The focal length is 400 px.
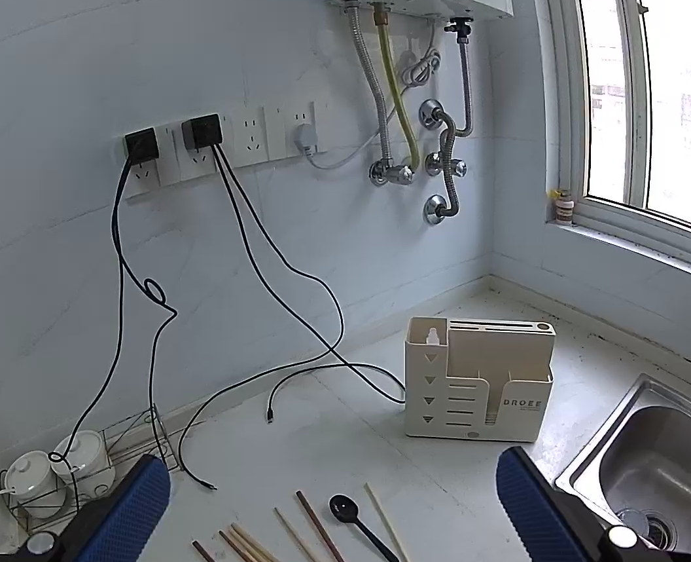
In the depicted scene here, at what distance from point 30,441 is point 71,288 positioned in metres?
0.282

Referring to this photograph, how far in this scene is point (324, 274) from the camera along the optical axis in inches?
29.13

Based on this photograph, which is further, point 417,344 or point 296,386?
point 296,386

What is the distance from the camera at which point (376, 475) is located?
0.515m

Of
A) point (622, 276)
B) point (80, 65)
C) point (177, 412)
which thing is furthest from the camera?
point (622, 276)

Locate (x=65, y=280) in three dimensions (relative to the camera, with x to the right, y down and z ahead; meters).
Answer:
(-0.401, -0.017, 0.480)

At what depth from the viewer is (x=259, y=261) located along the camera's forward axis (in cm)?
65.9

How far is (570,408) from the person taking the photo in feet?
1.936

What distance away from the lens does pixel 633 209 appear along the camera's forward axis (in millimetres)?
723

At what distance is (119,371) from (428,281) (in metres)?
0.668

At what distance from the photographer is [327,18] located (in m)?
0.587

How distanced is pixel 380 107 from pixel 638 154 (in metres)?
0.584

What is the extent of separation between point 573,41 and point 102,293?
1055 mm

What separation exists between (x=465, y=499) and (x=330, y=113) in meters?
0.627

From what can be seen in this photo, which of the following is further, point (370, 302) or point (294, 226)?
point (370, 302)

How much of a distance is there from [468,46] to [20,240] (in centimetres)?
92.7

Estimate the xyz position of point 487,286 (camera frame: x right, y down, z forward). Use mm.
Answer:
(381, 7, 1035)

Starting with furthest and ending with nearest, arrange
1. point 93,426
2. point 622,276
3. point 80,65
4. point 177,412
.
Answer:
point 622,276 > point 177,412 > point 93,426 > point 80,65

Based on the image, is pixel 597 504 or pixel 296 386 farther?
pixel 296 386

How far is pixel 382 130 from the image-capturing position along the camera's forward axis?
2.252 ft

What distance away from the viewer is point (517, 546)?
375 mm

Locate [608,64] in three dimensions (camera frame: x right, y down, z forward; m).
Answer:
(0.583, -0.517, 0.666)

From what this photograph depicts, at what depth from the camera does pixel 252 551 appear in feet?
1.324
